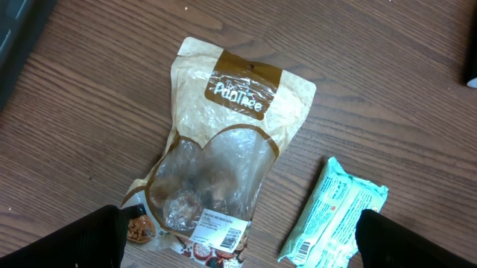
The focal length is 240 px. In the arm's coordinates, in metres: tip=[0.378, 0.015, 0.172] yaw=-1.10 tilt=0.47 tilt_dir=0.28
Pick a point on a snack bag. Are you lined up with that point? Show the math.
Snack bag: pixel (242, 100)
Going straight down, the gripper lands at: (224, 169)
Error right in the picture: about 0.019 m
Error up in the picture: about 0.070 m
Picture right, in the arm's axes = (cos(yaw), sin(yaw)) = (cos(-1.10), sin(-1.10)) = (0.454, -0.891)
Picture up, in the arm's axes = (-sin(yaw), cos(yaw)) = (0.891, 0.454)
Move = error right * picture right + error up * picture up = 0.019 * (0.454, -0.891) + 0.070 * (0.891, 0.454) = (0.071, 0.015) m
Goal = tip + move = (0.378, 0.015) + (0.071, 0.015) = (0.449, 0.030) m
Distance to move = sqrt(0.071^2 + 0.015^2) = 0.073 m
Lined up (within 0.02 m)? 0.073 >= 0.02, so no
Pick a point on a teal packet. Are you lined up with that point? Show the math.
Teal packet: pixel (320, 246)
Going straight down, the gripper lands at: (224, 169)
Error right in the picture: about 0.106 m
Error up in the picture: about -0.088 m
Picture right, in the arm's axes = (cos(yaw), sin(yaw)) = (cos(-1.10), sin(-1.10)) = (0.454, -0.891)
Picture up, in the arm's axes = (-sin(yaw), cos(yaw)) = (0.891, 0.454)
Move = error right * picture right + error up * picture up = 0.106 * (0.454, -0.891) + (-0.088) * (0.891, 0.454) = (-0.030, -0.134) m
Goal = tip + move = (0.378, 0.015) + (-0.030, -0.134) = (0.348, -0.119) m
Distance to move = sqrt((-0.030)^2 + (-0.134)^2) = 0.137 m
Lined up (within 0.02 m)? 0.137 >= 0.02, so no
